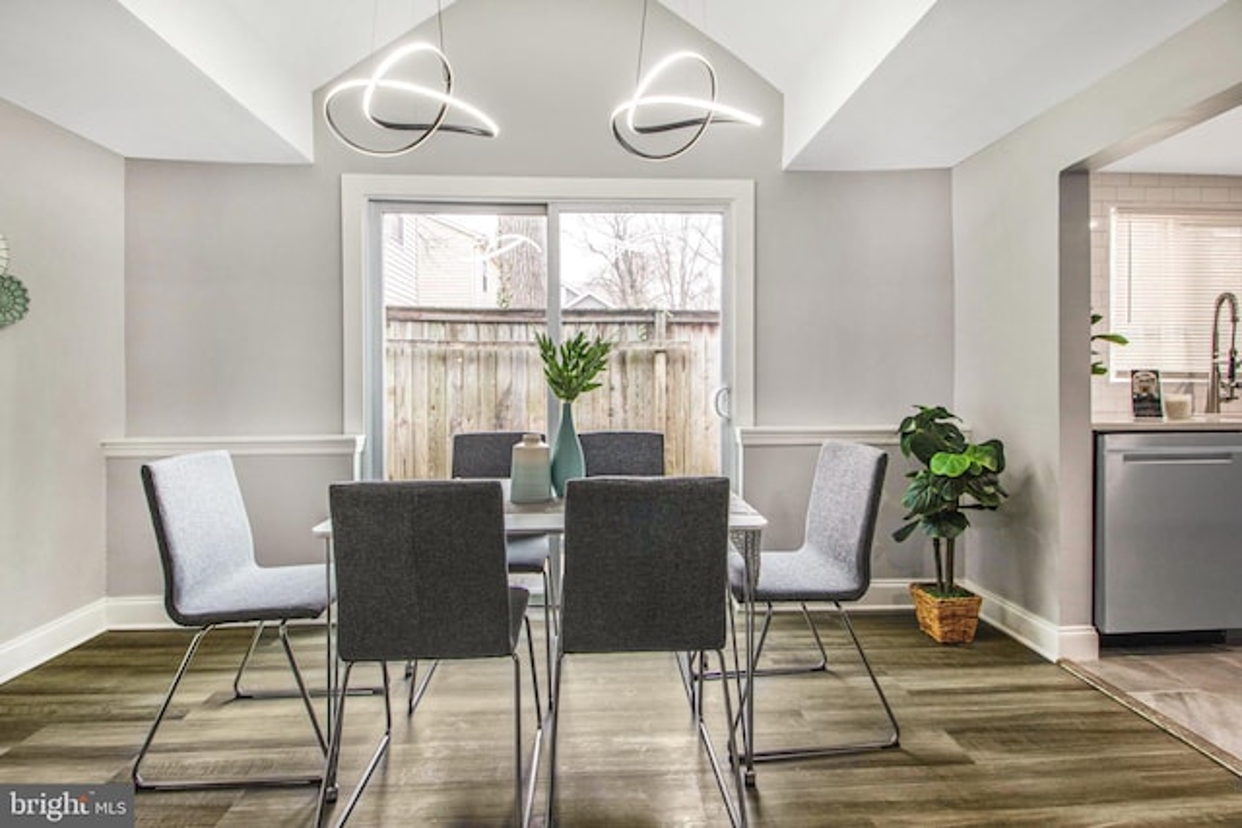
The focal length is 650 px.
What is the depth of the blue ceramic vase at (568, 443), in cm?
218.4
